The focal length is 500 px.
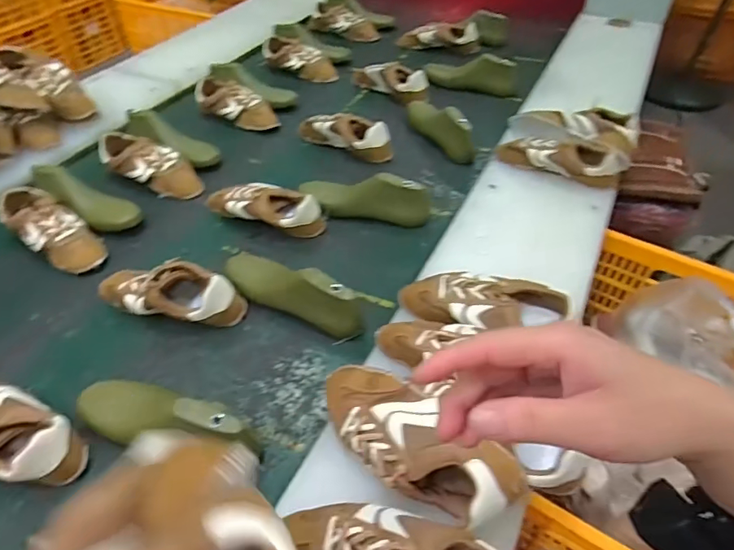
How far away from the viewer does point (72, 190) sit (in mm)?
965

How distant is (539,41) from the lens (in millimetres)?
1722

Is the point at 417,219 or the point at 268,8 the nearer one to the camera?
the point at 417,219

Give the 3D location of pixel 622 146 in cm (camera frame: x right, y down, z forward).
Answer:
(46.9, -23.5, 91.4)

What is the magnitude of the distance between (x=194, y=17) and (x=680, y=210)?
6.480ft

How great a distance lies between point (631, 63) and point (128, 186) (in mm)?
1299

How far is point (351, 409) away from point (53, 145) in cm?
97.3

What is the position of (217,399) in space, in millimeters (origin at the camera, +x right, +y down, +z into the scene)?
(-214, 178, 715)

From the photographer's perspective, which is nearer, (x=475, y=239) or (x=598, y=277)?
(x=475, y=239)

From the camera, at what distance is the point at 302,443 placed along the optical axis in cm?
64.8

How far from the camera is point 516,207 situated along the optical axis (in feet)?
2.869

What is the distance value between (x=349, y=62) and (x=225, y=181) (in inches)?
24.72

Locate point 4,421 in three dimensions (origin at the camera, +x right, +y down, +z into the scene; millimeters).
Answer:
(-451, 182, 620)

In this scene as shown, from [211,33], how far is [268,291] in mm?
1287

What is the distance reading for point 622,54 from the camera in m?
1.382

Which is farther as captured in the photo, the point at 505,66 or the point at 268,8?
the point at 268,8

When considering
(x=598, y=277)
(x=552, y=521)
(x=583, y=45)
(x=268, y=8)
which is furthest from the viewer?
(x=268, y=8)

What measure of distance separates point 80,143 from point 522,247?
3.234 feet

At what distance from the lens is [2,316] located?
0.818 m

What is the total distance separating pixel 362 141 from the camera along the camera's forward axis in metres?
1.084

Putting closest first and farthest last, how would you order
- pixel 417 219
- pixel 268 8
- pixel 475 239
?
pixel 475 239 < pixel 417 219 < pixel 268 8

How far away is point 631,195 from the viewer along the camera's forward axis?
4.426 feet

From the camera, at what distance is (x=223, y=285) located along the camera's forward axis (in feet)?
2.482
